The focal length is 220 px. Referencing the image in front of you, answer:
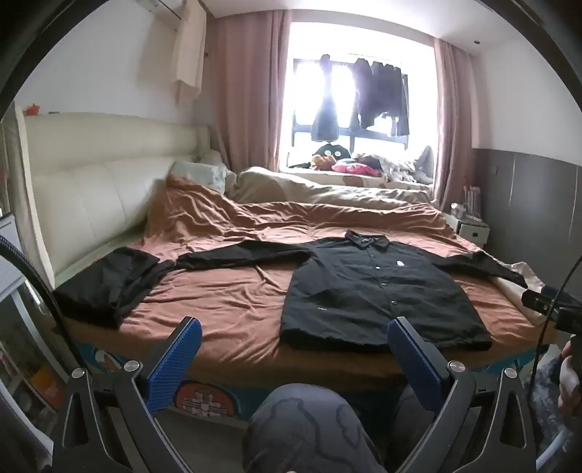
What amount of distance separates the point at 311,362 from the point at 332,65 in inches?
107.30

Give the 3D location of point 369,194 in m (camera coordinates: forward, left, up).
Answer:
(1.342, -0.490, 0.364)

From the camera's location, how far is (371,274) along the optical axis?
1.927 ft

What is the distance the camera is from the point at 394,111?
1.795 meters

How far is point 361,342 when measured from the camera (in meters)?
0.337

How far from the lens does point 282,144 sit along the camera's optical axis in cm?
176.1

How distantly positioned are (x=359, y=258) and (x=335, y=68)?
7.805 ft

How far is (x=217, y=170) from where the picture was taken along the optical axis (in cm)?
132.7

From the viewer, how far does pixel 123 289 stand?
0.403m

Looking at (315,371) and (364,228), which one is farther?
(364,228)

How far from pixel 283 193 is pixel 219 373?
1.147 meters

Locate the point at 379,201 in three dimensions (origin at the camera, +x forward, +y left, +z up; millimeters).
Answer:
(1271, -530, 305)

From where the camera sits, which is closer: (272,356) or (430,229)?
(272,356)

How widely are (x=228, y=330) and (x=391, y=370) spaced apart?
0.994 ft

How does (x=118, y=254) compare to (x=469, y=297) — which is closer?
(x=469, y=297)

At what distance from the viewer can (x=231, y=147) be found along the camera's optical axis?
1.695 meters

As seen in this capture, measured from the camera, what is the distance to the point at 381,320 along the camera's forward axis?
39.2 centimetres

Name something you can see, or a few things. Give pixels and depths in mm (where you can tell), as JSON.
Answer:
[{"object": "rust-brown bedsheet", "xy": [225, 290], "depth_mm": 519}, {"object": "cream headboard", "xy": [90, 174]}]
